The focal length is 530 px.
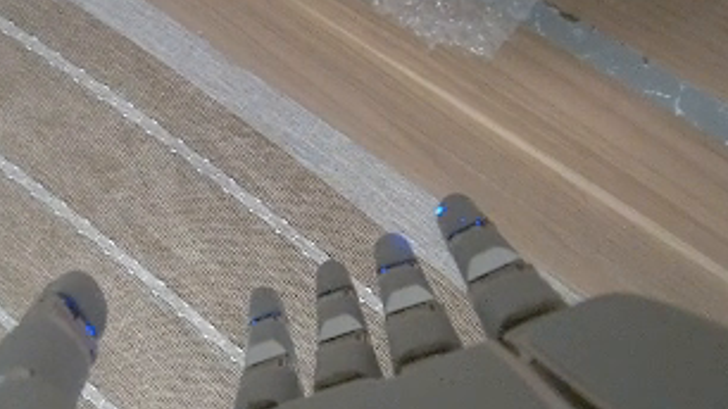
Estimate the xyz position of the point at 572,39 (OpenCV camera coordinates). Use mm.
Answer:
(74, -56, 232)

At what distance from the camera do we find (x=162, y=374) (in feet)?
1.44

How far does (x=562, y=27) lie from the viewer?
0.23 m

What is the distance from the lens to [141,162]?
46.9 centimetres

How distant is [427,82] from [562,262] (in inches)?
7.71

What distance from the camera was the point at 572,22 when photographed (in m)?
0.22

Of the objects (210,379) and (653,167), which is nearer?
(653,167)

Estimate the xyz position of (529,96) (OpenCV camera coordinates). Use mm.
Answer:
(73, -45, 281)

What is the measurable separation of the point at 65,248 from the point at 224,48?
227 millimetres

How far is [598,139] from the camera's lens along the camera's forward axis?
28.0cm

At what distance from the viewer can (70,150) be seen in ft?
1.52

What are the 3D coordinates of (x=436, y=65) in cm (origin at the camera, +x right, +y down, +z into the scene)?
(3.3, -6.6, 30.0)

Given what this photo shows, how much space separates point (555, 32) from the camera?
0.23 m

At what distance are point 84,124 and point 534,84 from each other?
39.6 centimetres

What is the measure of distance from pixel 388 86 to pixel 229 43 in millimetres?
176

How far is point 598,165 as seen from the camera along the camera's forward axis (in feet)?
0.99

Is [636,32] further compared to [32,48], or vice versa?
[32,48]

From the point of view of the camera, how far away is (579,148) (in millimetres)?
296

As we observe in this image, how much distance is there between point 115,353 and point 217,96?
23.9cm

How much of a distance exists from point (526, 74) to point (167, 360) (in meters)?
0.35

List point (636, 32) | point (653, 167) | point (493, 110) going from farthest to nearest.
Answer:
point (493, 110)
point (653, 167)
point (636, 32)

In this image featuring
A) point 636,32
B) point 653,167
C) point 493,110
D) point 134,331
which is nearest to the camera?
point 636,32
